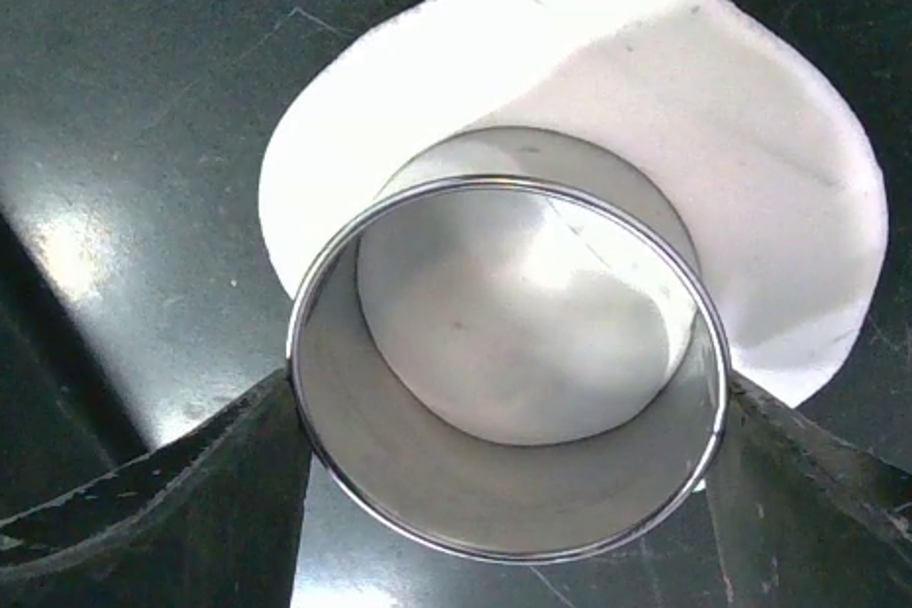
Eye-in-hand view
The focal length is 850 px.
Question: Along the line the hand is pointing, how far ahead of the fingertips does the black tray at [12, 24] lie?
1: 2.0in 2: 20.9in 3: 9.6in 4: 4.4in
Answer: 1

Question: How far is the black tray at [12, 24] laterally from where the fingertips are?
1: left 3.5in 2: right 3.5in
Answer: 1

